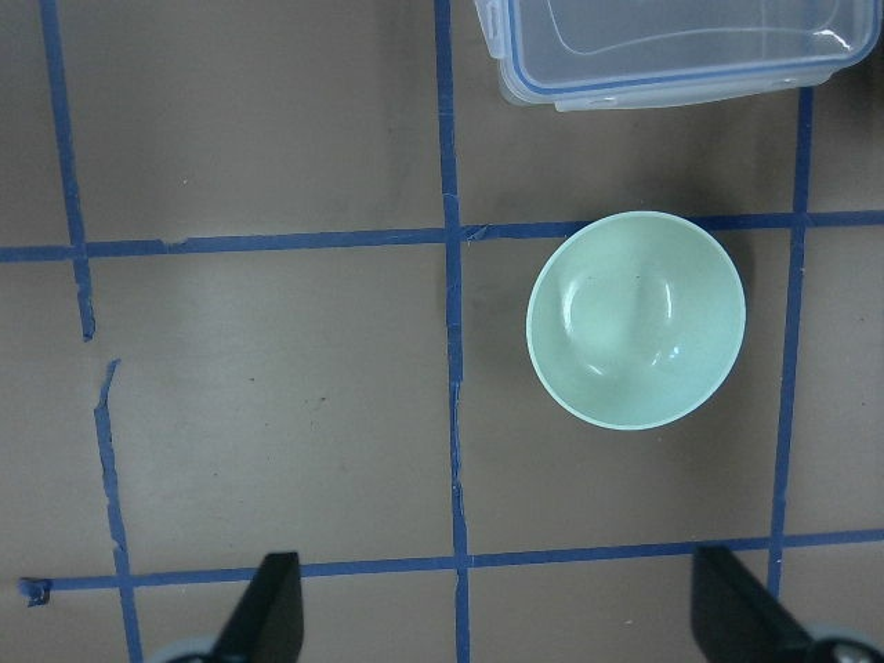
Along the gripper's pointing direction, the green bowl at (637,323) lies ahead of the fingertips by 29 cm.
The left/right displacement of the green bowl relative to the tool tip is 12 cm to the right.
In the gripper frame, the vertical correction needed to align with the green bowl is 3 cm up.
